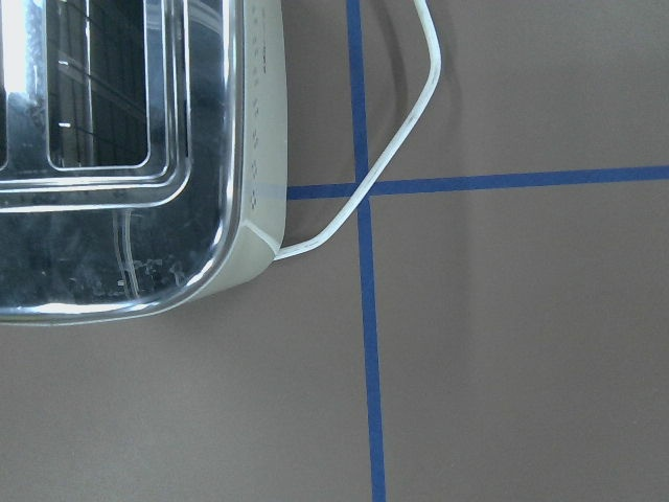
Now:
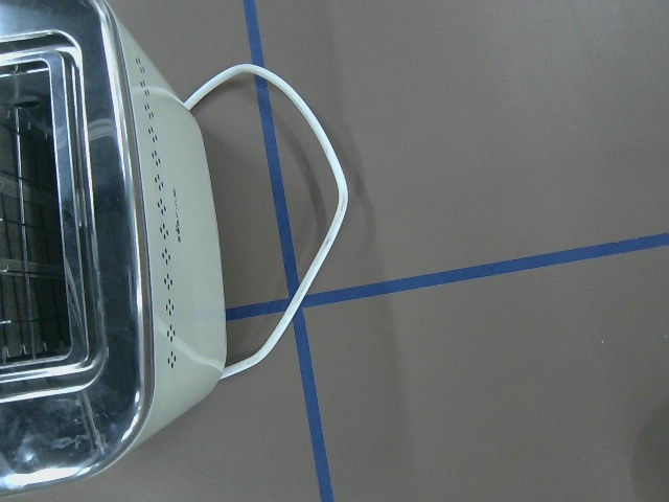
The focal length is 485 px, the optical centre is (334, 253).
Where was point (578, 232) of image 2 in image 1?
out of view
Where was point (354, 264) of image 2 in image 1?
[433, 152]
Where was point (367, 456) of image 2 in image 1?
[421, 361]
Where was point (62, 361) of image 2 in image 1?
[135, 170]
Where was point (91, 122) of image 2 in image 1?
out of view
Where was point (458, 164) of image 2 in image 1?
[566, 52]
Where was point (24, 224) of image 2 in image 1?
[89, 19]
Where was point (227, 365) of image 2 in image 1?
[283, 246]
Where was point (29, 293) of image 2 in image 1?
[91, 102]
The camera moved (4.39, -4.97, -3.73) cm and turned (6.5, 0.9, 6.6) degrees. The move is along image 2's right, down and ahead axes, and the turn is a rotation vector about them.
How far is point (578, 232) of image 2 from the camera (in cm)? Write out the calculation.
Match in image 1: out of view, so can't triangulate
Depth by eye ≈ 40.4 cm
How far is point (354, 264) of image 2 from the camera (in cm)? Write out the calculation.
Match in image 1: (433, 152)
Lens distortion: small
Corrected for the turn = (433, 152) rotated by (-6.5, -0.9, -6.6) degrees = (415, 198)
Parallax in y = 198 - 264 = -66 px
Pixels from centre = 198 - 253 = -55 px
Depth = (focal length · move down - pixels from centre · move ahead) / parallax = (485 · (-4.97) - (-55) · (-3.73)) / (-66) = (-2410.45 - 205.15) / (-66) = -2615.6 / (-66) = 39.6 cm
